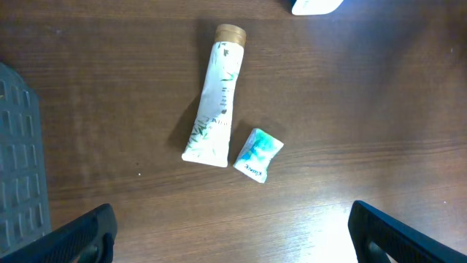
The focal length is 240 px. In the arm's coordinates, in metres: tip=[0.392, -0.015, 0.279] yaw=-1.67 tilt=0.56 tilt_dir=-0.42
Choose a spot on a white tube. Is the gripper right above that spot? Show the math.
White tube: at (206, 150)
Spot straight below the gripper: (197, 166)
Gap right in the image ≈ 0.012 m
Gap up in the image ≈ 0.025 m
Image right, in the arm's axes = (cos(yaw), sin(yaw)) = (cos(-1.67), sin(-1.67)) = (-0.099, -0.995)
Image up, in the arm's axes = (-sin(yaw), cos(yaw)) = (0.995, -0.099)
Move = gap right × image right + gap up × image up = 0.012 × (-0.099, -0.995) + 0.025 × (0.995, -0.099) = (0.024, -0.014) m
Goal = tip + move = (0.392, -0.015) + (0.024, -0.014) = (0.416, -0.029) m
Length of the move = √(0.024² + (-0.014)²) = 0.028 m
Lined up (within 0.02 m)? 0.028 ≥ 0.02, so no
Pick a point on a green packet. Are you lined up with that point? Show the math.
Green packet: at (261, 147)
Spot straight below the gripper: (197, 166)
Gap right in the image ≈ 0.094 m
Gap up in the image ≈ 0.031 m
Image right, in the arm's axes = (cos(yaw), sin(yaw)) = (cos(-1.67), sin(-1.67)) = (-0.099, -0.995)
Image up, in the arm's axes = (-sin(yaw), cos(yaw)) = (0.995, -0.099)
Move = gap right × image right + gap up × image up = 0.094 × (-0.099, -0.995) + 0.031 × (0.995, -0.099) = (0.022, -0.097) m
Goal = tip + move = (0.392, -0.015) + (0.022, -0.097) = (0.414, -0.112) m
Length of the move = √(0.022² + (-0.097)²) = 0.099 m
Lined up (within 0.02 m)? 0.099 ≥ 0.02, so no
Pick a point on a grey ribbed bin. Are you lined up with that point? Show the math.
Grey ribbed bin: at (25, 218)
Spot straight below the gripper: (197, 166)
Gap right in the image ≈ -0.190 m
Gap up in the image ≈ -0.050 m
Image right, in the arm's axes = (cos(yaw), sin(yaw)) = (cos(-1.67), sin(-1.67)) = (-0.099, -0.995)
Image up, in the arm's axes = (-sin(yaw), cos(yaw)) = (0.995, -0.099)
Move = gap right × image right + gap up × image up = -0.190 × (-0.099, -0.995) + (-0.050) × (0.995, -0.099) = (-0.031, 0.194) m
Goal = tip + move = (0.392, -0.015) + (-0.031, 0.194) = (0.361, 0.179) m
Length of the move = √((-0.031)² + 0.194²) = 0.196 m
Lined up (within 0.02 m)? 0.196 ≥ 0.02, so no
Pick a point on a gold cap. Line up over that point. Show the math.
Gold cap: at (229, 33)
Spot straight below the gripper: (197, 166)
Gap right in the image ≈ 0.040 m
Gap up in the image ≈ 0.198 m
Image right, in the arm's axes = (cos(yaw), sin(yaw)) = (cos(-1.67), sin(-1.67)) = (-0.099, -0.995)
Image up, in the arm's axes = (-sin(yaw), cos(yaw)) = (0.995, -0.099)
Move = gap right × image right + gap up × image up = 0.040 × (-0.099, -0.995) + 0.198 × (0.995, -0.099) = (0.193, -0.059) m
Goal = tip + move = (0.392, -0.015) + (0.193, -0.059) = (0.585, -0.074) m
Length of the move = √(0.193² + (-0.059)²) = 0.202 m
Lined up before moving (within 0.02 m)? 0.202 ≥ 0.02, so no
